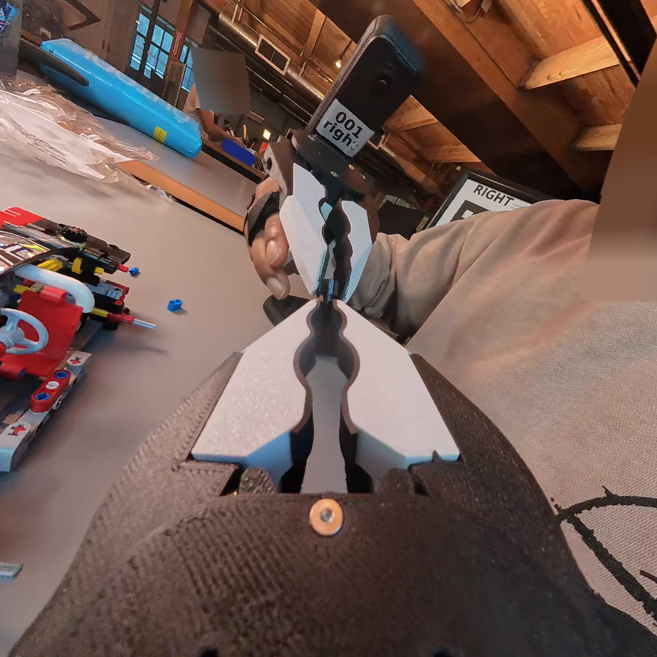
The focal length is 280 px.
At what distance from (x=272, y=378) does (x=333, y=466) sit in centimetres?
16.7

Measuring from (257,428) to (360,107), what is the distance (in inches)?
9.24

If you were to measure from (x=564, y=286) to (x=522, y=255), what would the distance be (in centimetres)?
7.6

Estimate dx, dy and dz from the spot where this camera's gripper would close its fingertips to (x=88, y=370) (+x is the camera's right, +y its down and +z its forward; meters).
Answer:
(-0.156, 0.042, 0.026)

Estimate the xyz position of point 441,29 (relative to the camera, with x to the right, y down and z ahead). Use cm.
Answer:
(120.8, -319.7, 294.5)

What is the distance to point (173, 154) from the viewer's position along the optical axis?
2.766ft

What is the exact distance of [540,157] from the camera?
3.762 metres

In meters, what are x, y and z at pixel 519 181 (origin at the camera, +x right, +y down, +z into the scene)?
(2.834, -2.189, 4.095)

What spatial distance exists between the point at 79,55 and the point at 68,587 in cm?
119.6

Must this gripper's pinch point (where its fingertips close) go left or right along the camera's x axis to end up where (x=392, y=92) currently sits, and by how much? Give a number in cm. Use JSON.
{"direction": "right", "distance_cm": 4.4}

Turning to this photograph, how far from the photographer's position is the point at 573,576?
4.7cm

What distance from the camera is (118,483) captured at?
0.059 metres

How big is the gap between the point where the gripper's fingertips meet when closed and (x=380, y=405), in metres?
0.085

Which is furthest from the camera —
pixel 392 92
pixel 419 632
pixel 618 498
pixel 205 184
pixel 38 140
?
pixel 205 184

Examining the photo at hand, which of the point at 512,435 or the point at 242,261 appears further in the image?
the point at 242,261

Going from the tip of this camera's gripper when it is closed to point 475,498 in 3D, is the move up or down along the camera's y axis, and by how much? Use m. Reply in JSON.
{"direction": "down", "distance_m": 0.049}

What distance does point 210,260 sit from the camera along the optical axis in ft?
1.402

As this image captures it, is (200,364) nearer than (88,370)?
No

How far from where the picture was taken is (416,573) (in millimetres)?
44

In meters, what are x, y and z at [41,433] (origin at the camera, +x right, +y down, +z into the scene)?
(-0.145, 0.053, 0.139)

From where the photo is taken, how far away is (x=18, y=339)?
12.0 cm

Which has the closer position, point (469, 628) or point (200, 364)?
point (469, 628)

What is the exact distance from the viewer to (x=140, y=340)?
222mm

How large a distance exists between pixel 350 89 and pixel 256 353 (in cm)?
20.6

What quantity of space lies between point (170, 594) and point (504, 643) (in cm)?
4.8

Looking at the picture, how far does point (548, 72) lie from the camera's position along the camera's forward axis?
3.039m

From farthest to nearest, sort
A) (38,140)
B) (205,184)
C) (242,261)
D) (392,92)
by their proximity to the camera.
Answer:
1. (205,184)
2. (242,261)
3. (38,140)
4. (392,92)
